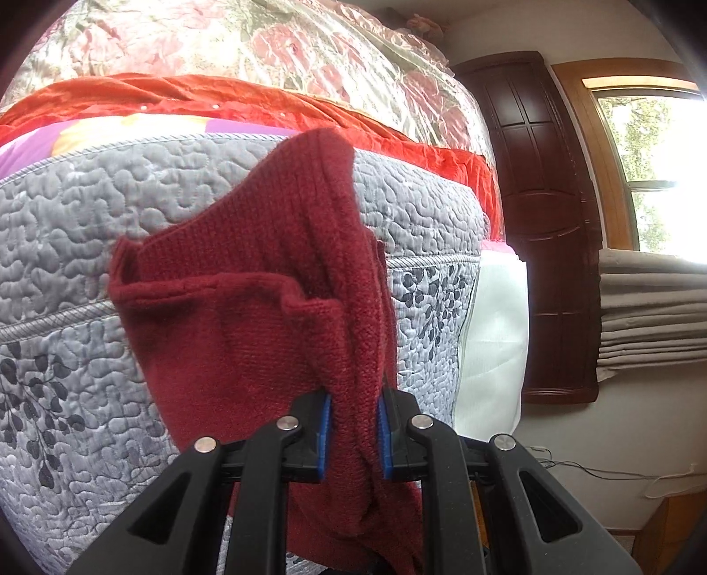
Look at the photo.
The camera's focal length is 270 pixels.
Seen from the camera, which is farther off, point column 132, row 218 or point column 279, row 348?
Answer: Point column 132, row 218 is further.
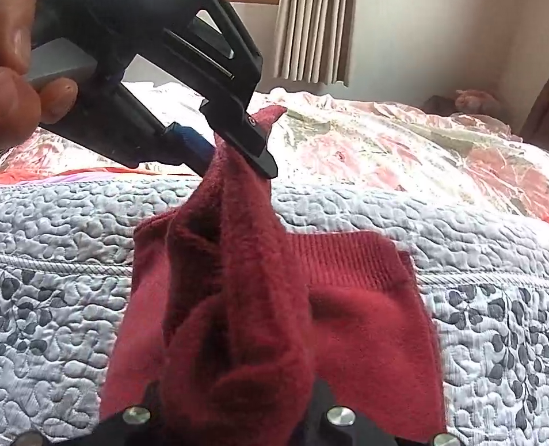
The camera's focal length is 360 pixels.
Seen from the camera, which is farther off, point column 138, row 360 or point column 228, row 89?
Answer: Point column 138, row 360 is further.
